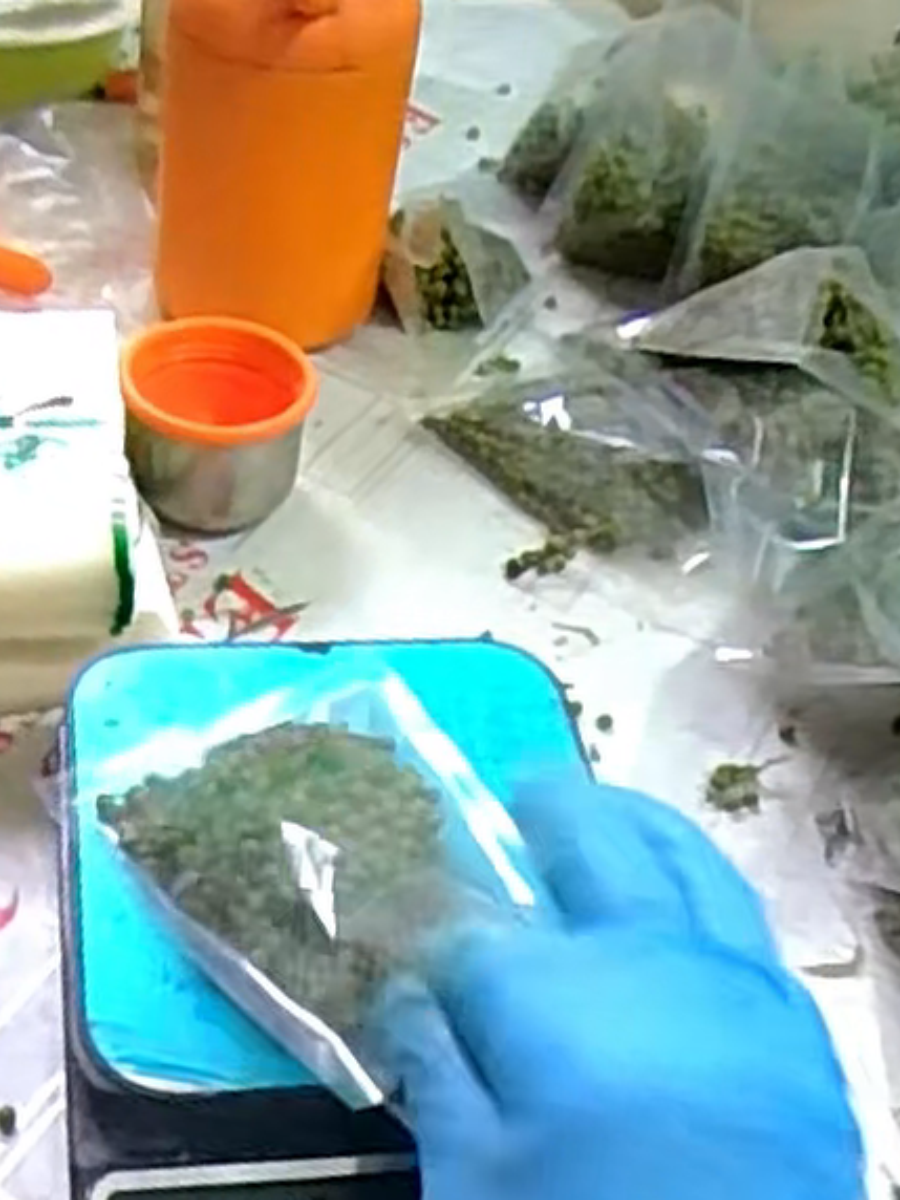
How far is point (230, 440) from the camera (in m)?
0.54
